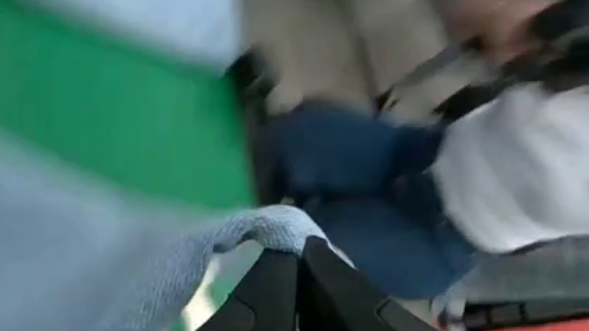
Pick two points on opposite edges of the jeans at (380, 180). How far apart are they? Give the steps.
Physical size ≈ 43.9 cm
Edge pixels: (310, 104), (465, 272)
Size in the image = √((465 − 310)² + (272 − 104)²) = 229 px
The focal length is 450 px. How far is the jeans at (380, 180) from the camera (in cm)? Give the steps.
Depth = focal length × physical size ÷ size in the image = 450 × 43.9 ÷ 229 = 86.3 cm
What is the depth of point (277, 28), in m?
2.162
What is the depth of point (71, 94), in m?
0.405
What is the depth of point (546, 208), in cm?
70.5
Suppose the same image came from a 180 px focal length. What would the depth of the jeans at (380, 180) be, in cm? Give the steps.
Depth = focal length × physical size ÷ size in the image = 180 × 43.9 ÷ 229 = 34.5 cm
